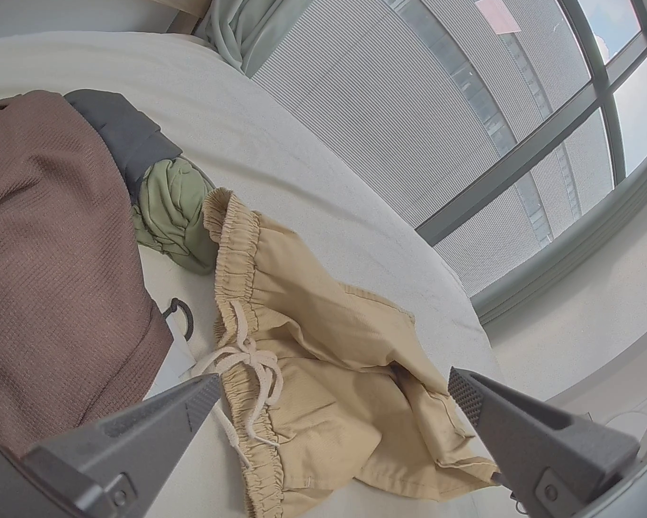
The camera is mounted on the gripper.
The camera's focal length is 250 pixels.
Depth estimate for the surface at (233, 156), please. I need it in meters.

0.393

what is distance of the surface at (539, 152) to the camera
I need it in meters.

1.015

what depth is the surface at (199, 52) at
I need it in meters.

0.603

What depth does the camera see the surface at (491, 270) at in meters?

1.601

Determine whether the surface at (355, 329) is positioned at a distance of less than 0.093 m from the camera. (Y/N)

N

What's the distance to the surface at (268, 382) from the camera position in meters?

0.189

